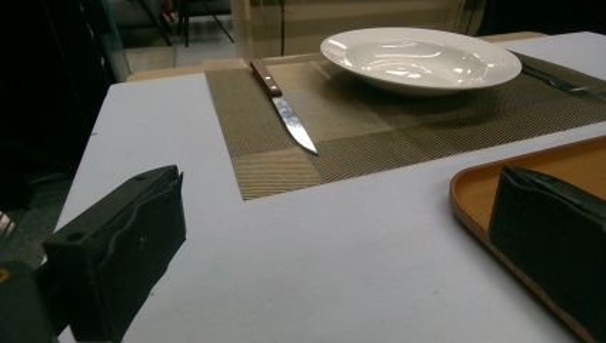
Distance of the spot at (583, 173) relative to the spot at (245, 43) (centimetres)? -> 160.5 centimetres
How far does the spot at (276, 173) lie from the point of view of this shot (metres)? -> 0.226 metres
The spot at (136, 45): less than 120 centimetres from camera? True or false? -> false
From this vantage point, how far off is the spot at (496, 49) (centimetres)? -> 36.0 centimetres
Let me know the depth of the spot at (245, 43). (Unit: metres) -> 1.596 metres
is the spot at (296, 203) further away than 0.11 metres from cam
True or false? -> true
